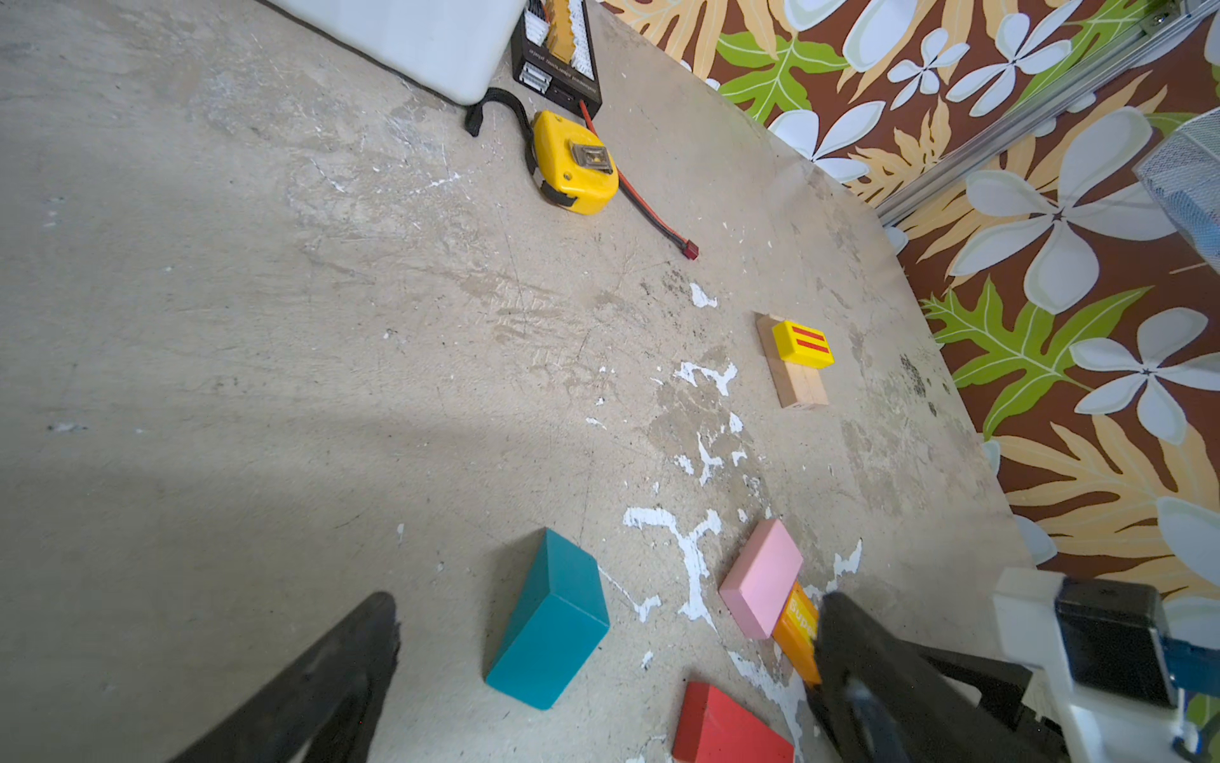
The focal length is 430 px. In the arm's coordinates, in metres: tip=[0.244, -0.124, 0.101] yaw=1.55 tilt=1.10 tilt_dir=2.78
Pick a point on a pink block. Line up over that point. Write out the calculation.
Pink block: at (756, 586)
Where the gripper would land: (464, 635)
Gap right in the picture ≈ 0.153 m
Gap up in the picture ≈ 0.022 m
Picture right, in the arm's axes = (cos(yaw), sin(yaw)) = (cos(1.55), sin(1.55)) = (0.021, 1.000)
Picture up, in the arm's axes = (-sin(yaw), cos(yaw)) = (-1.000, 0.021)
Move = gap right * picture right + gap up * picture up = 0.153 * (0.021, 1.000) + 0.022 * (-1.000, 0.021) = (-0.019, 0.153) m
Target = tip + move = (0.244, -0.124) + (-0.019, 0.153) = (0.225, 0.029) m
Length of the move = sqrt((-0.019)^2 + 0.153^2) = 0.154 m
Lined up to begin with (within 0.02 m)? 0.154 >= 0.02, so no
